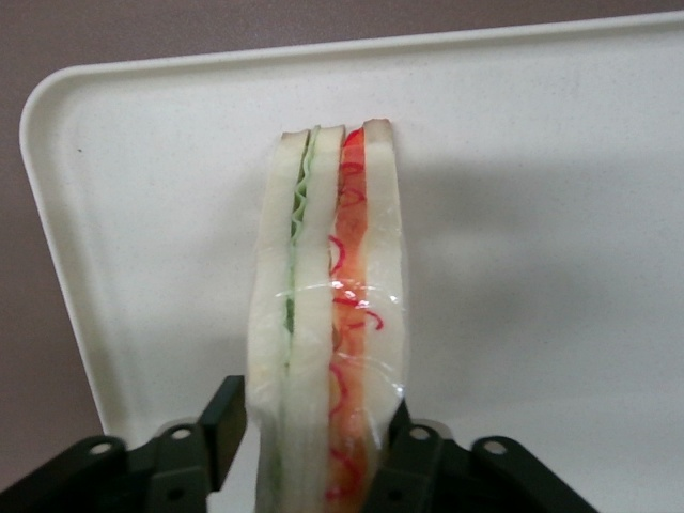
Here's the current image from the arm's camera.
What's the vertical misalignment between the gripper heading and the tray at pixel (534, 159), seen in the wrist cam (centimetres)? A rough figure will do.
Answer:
9 centimetres up
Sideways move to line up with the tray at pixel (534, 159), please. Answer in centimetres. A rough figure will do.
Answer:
9 centimetres right
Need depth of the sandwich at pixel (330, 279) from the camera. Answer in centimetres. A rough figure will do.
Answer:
About 13 centimetres
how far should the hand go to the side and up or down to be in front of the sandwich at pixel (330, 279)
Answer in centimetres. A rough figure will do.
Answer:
1 centimetre right and 5 centimetres up
